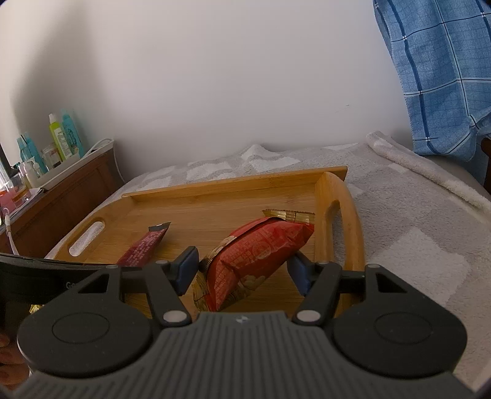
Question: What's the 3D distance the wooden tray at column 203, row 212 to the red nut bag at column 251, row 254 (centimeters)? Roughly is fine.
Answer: 18 centimeters

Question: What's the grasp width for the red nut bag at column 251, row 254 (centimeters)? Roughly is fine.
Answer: 3 centimeters

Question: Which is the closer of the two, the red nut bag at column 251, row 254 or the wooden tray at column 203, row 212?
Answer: the red nut bag

